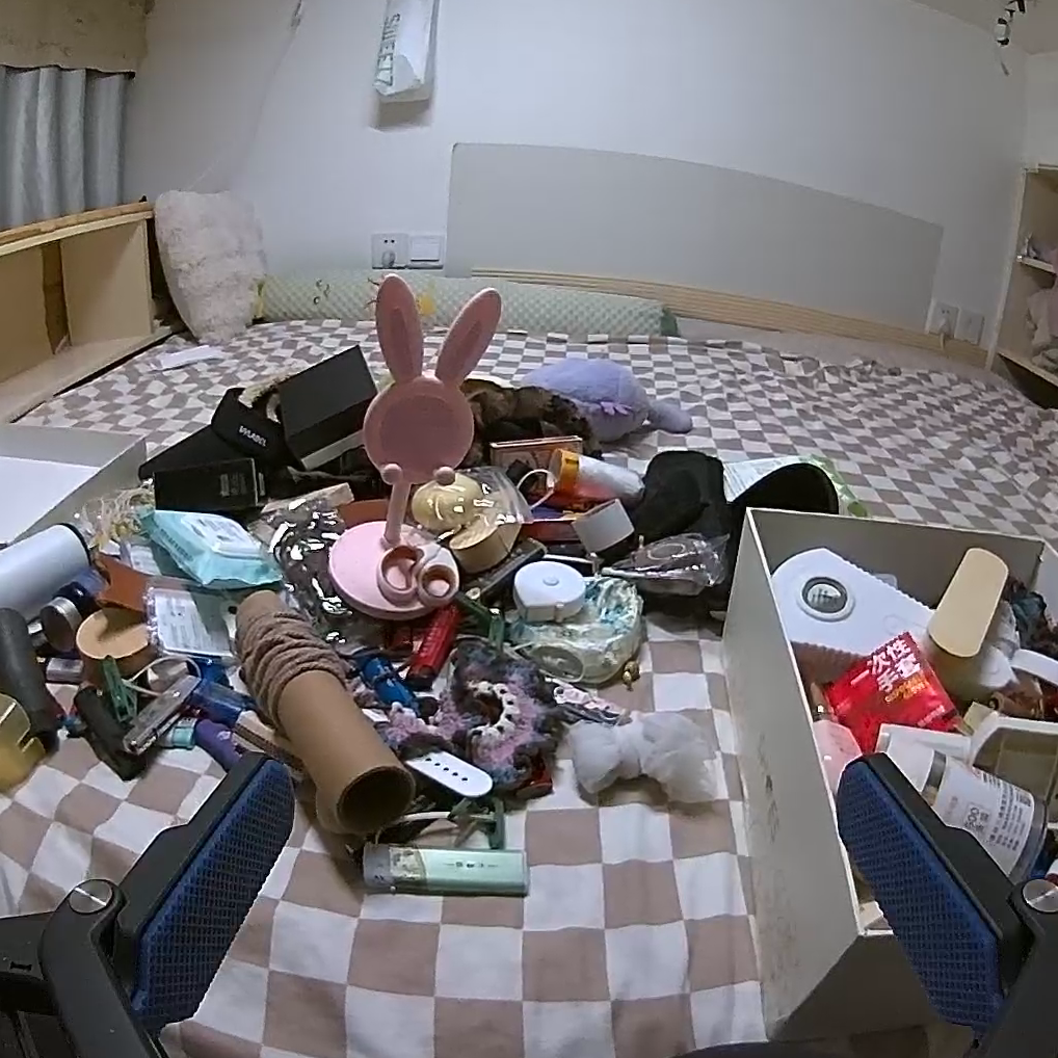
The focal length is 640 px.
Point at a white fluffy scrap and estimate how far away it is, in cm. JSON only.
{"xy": [664, 747], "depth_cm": 32.1}
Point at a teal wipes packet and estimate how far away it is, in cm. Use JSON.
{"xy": [213, 550], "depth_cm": 42.5}
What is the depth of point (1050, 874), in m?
0.201
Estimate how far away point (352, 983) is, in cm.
22.5
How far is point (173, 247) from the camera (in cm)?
92.7
